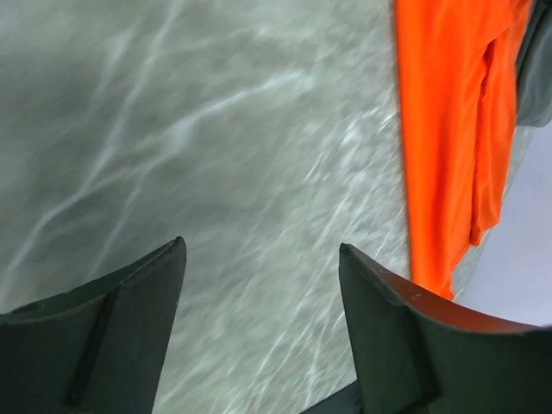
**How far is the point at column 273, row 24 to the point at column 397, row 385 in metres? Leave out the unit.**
0.170

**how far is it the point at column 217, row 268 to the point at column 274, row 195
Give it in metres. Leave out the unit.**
0.058

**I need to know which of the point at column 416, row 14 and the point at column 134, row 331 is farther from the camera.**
point at column 416, row 14

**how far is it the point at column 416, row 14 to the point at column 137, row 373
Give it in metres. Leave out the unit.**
0.272

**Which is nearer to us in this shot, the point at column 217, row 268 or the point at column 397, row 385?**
point at column 397, row 385

